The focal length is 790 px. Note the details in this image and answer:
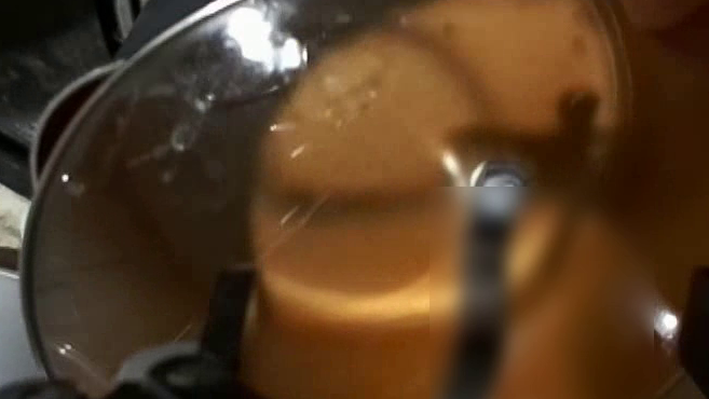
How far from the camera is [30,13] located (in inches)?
13.05

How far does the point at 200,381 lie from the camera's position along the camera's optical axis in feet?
0.369

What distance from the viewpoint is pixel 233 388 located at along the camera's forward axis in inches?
4.39

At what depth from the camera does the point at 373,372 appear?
0.246 metres

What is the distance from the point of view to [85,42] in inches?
13.37

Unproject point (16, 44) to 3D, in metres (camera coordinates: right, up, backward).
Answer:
(-0.147, 0.067, -0.338)

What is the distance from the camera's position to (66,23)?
1.098 feet

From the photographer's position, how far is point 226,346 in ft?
0.413

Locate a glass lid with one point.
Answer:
(366, 118)

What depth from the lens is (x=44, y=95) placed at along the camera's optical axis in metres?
0.352
